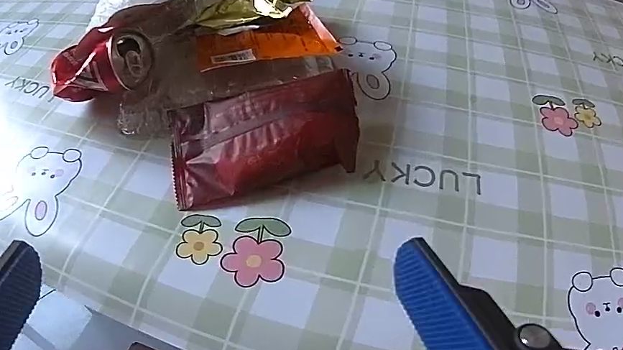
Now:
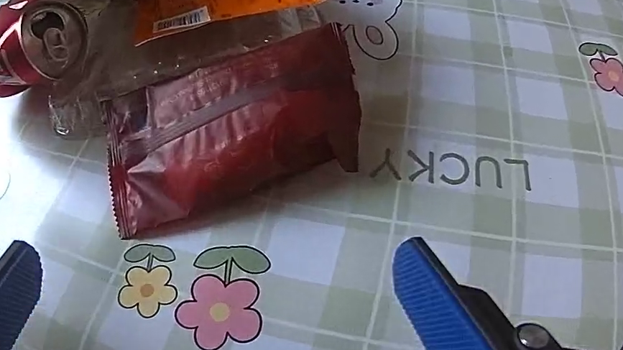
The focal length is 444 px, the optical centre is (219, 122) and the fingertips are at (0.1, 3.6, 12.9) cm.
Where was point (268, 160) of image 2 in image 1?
[293, 159]
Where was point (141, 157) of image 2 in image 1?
[199, 152]
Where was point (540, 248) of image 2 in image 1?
[485, 233]
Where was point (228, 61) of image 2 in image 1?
[268, 89]
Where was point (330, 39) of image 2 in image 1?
[341, 80]
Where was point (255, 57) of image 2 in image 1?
[288, 87]
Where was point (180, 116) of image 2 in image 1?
[231, 124]
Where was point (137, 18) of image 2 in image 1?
[196, 51]
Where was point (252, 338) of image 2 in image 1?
[277, 279]
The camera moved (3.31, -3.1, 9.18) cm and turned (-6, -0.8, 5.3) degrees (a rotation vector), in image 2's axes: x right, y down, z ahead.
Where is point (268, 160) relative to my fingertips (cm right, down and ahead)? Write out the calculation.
Match in image 1: (293, 159)
Lens distortion: small
With the camera's turn undone = (293, 159) rotated by (6, 0.8, -5.3) degrees = (300, 105)
Parallax in y = 105 - 160 = -55 px
Pixels from centre = 105 - 122 = -17 px
Depth = (focal length × move down - pixels from centre × move ahead) / parallax = (444 × (-3.1) - (-17) × 9.18) / (-55) = (-1376.4 - (-156.06)) / (-55) = -1220.34 / (-55) = 22.2 cm
Right of the camera = (x - centre x) × depth / focal length = (268 - 219) × 22.2 / 444 = 2.4 cm
Down from the camera = (y - centre y) × depth / focal length = (160 - 122) × 22.2 / 444 = 1.9 cm
Offset = (right, down, depth) - fingertips = (2.4, 1.9, 22.2) - (0.1, 3.6, 12.9) = (2.3, -1.7, 9.3) cm
Would closing now pinch that exact spot? no
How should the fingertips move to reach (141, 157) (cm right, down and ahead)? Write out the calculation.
Match in image 1: (199, 152)
Lens distortion: small
With the camera's turn undone = (199, 152) rotated by (6, 0.8, -5.3) degrees = (206, 107)
Parallax in x = 206 - 141 = 65 px
Pixels from centre = 206 - 219 = -13 px
Depth = (focal length × move right - pixels from centre × move ahead) / parallax = (444 × 3.31 - (-13) × 9.18) / 65 = (1469.64 - (-119.34)) / 65 = 1588.98 / 65 = 24.4 cm
Right of the camera = (x - centre x) × depth / focal length = (141 - 219) × 24.4 / 444 = -4.3 cm
Down from the camera = (y - centre y) × depth / focal length = (157 - 122) × 24.4 / 444 = 1.9 cm
Offset = (right, down, depth) - fingertips = (-4.3, 1.9, 24.4) - (0.1, 3.6, 12.9) = (-4.4, -1.7, 11.5) cm
Would closing now pinch that exact spot? no
